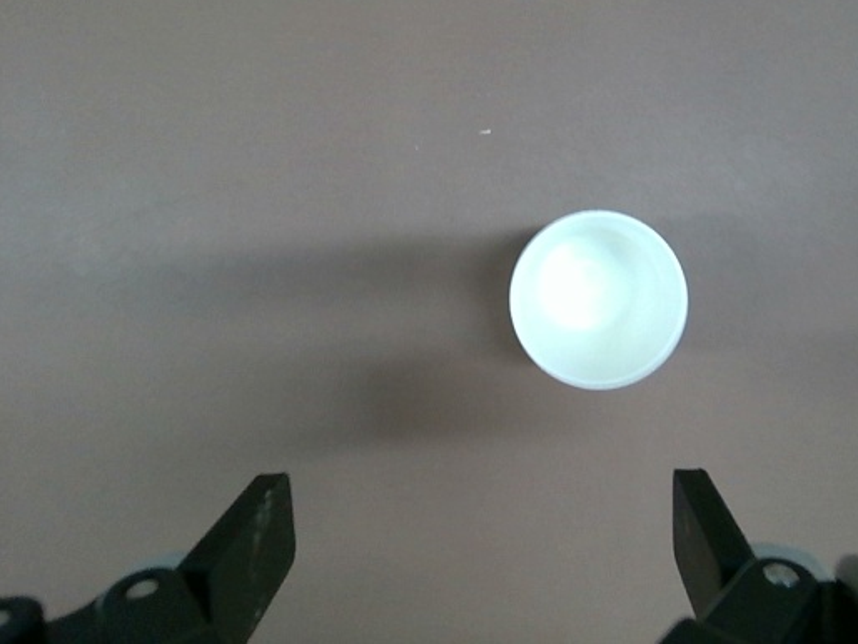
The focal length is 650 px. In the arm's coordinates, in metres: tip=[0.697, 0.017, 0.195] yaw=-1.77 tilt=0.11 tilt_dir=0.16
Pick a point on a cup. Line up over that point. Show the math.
Cup: pixel (600, 297)
Going straight down, the gripper lands at: (516, 349)
Gap right in the image: about 0.046 m
Gap up in the image: about 0.030 m
Image right, in the arm's axes = (cos(yaw), sin(yaw)) = (cos(-1.77), sin(-1.77)) = (-0.198, -0.980)
Image up, in the arm's axes = (-sin(yaw), cos(yaw)) = (0.980, -0.198)
Move = gap right * image right + gap up * image up = 0.046 * (-0.198, -0.980) + 0.030 * (0.980, -0.198) = (0.020, -0.051) m
Target = tip + move = (0.697, 0.017) + (0.020, -0.051) = (0.717, -0.034) m
Length of the move = sqrt(0.020^2 + (-0.051)^2) = 0.055 m
Lined up to begin with (within 0.02 m)? 0.055 >= 0.02, so no
